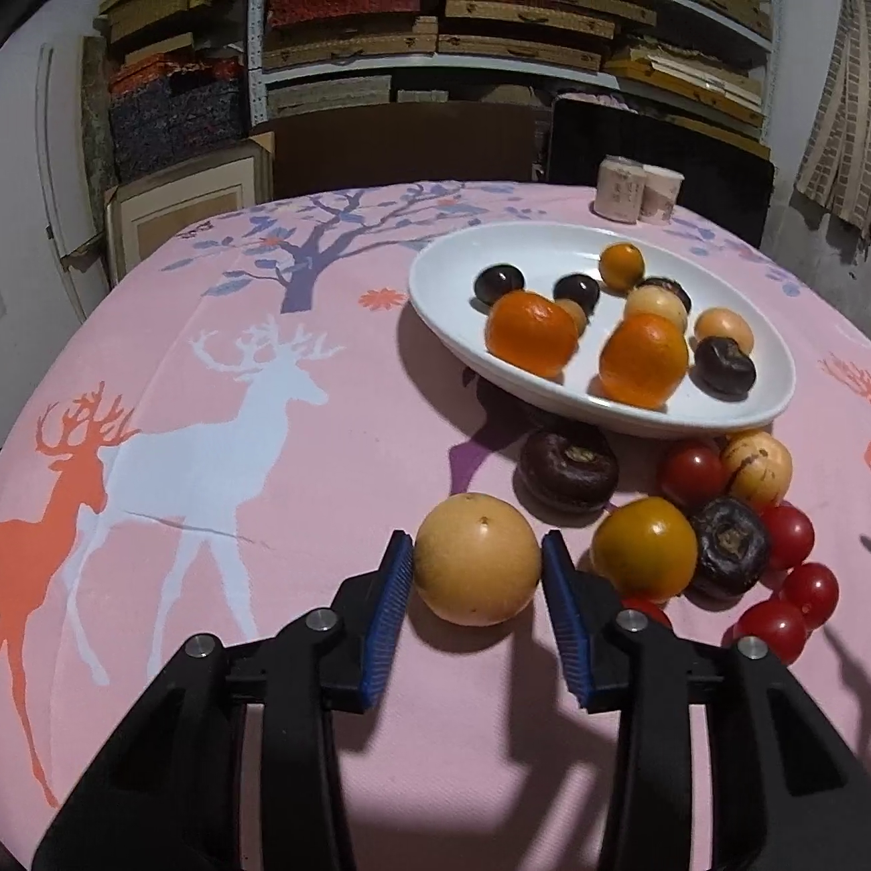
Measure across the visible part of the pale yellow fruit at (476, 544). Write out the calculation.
Actual size ~ 4.0 cm
Opposite edges: (475, 627), (478, 493)
Apparent size = sqrt((478 - 475)**2 + (627 - 493)**2) = 134 px
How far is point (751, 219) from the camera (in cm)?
122.2
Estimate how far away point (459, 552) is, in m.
0.107
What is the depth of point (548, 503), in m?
0.159
